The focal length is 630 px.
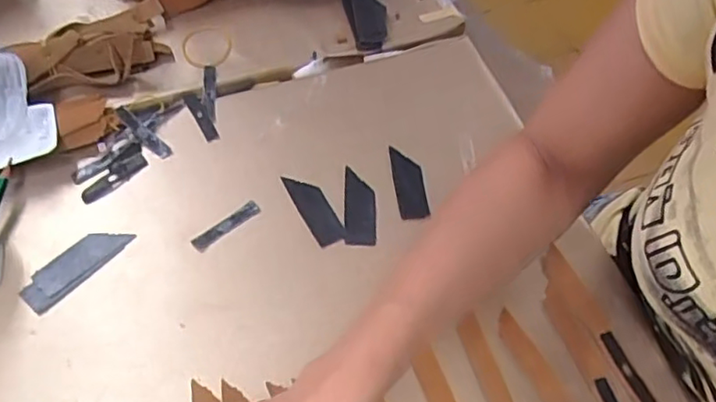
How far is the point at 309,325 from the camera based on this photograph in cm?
41.1

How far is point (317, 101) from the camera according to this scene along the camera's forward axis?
0.52 metres

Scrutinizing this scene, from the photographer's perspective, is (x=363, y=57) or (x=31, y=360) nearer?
(x=31, y=360)

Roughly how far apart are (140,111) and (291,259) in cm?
17.9

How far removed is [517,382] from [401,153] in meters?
0.19

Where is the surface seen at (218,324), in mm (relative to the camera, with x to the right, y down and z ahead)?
(-91, 81, 410)

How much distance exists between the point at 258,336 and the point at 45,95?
0.854ft

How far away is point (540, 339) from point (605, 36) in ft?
0.66

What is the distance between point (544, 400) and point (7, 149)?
400 mm

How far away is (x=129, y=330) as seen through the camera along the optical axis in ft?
1.32

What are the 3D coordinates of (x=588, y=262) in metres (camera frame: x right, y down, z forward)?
(0.165, 0.044, 0.448)

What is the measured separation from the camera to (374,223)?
0.46m

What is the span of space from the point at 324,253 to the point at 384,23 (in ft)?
0.76

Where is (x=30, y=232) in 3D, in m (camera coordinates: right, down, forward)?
(-0.228, 0.022, 0.436)

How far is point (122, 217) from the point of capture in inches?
17.49

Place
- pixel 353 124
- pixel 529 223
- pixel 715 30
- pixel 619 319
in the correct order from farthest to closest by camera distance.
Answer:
pixel 353 124 > pixel 619 319 > pixel 529 223 > pixel 715 30

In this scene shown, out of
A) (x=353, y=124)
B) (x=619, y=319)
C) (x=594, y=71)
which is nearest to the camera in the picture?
(x=594, y=71)

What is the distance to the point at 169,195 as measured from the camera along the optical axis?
17.97 inches

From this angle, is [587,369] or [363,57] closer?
[587,369]

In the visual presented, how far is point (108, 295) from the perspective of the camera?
1.351 ft

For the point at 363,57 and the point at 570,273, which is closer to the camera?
the point at 570,273

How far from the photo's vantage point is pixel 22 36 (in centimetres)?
55.6

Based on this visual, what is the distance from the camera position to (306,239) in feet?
1.47
